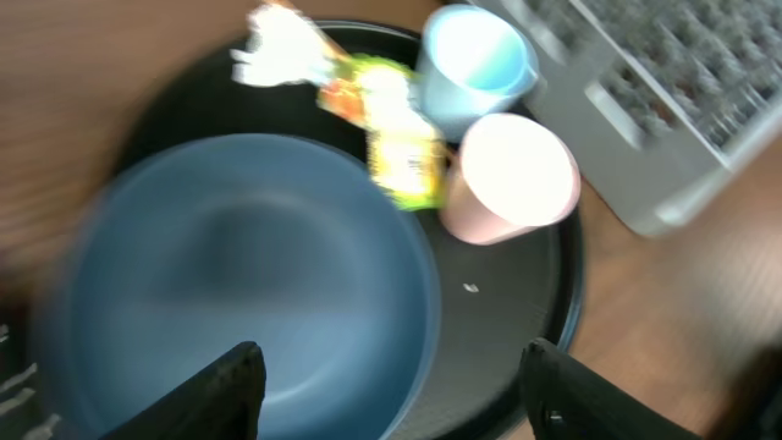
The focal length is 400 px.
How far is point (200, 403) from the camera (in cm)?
6.5
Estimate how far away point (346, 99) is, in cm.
31.5
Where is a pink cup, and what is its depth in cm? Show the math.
Pixel: (515, 179)
Edge pixels: (456, 164), (570, 210)
Apparent size = √((570 − 456)² + (210 − 164)²) = 123 px
True size ≈ 7.9 cm
Distance from the camera = focal length × true size / apparent size = 400 × 7.9 / 123 = 25.7 cm
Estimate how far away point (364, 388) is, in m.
0.252
